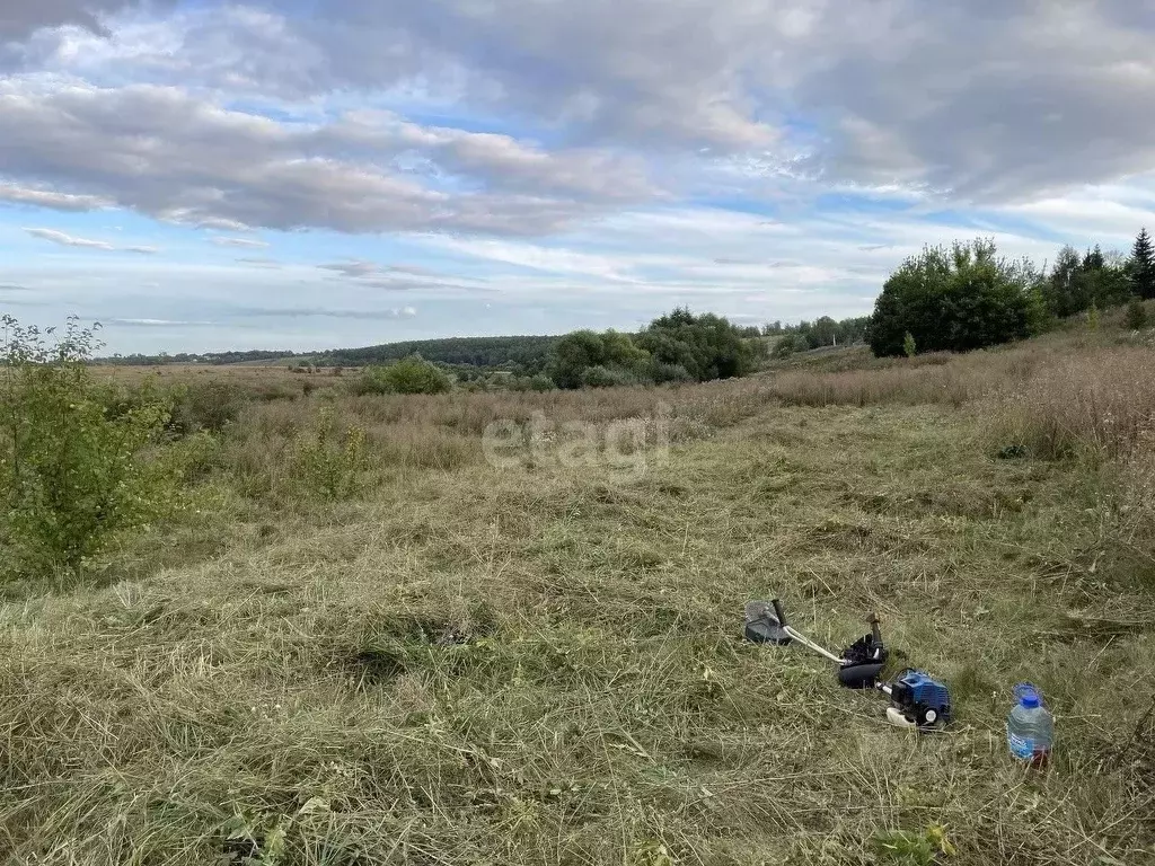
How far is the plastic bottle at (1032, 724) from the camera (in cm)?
254.3
